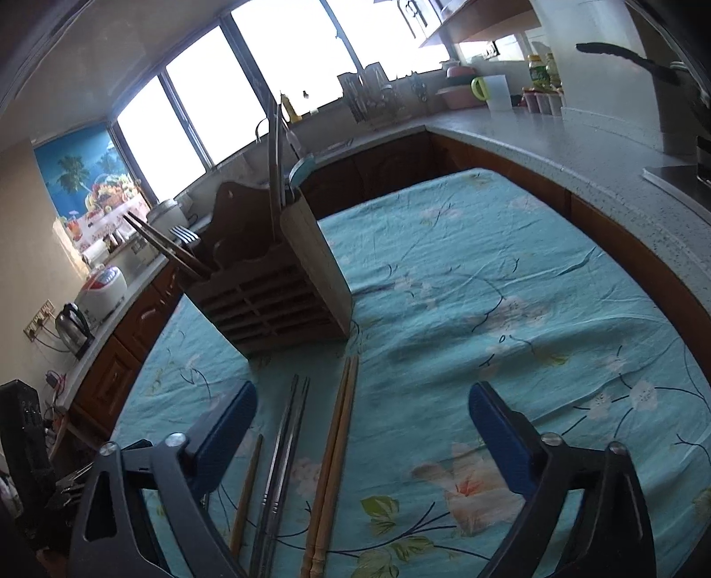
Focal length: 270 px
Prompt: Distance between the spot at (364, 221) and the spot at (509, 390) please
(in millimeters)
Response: That's roughly 379mm.

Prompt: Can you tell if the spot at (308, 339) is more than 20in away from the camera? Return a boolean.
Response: false

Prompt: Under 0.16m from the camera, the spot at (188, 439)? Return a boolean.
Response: true

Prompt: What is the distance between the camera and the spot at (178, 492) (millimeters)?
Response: The camera is 42mm from the spot at (178, 492).

